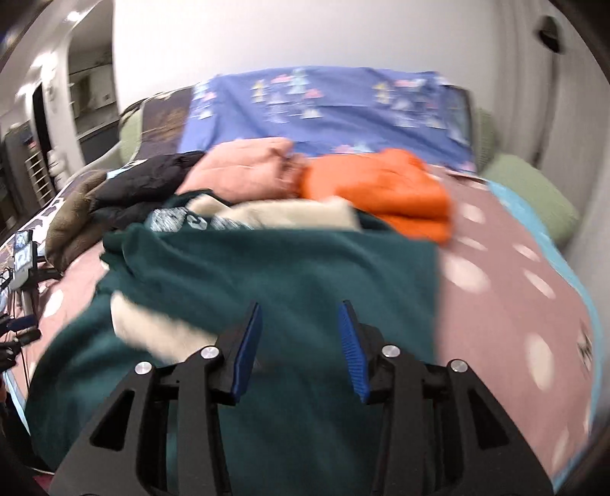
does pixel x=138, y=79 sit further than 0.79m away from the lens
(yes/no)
yes
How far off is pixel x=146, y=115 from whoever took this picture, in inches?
42.2in
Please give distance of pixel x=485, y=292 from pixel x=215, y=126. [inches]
49.4in
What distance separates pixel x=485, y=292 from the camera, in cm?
23.4cm
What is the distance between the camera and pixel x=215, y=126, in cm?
102.7cm
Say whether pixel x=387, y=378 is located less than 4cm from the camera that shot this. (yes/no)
no
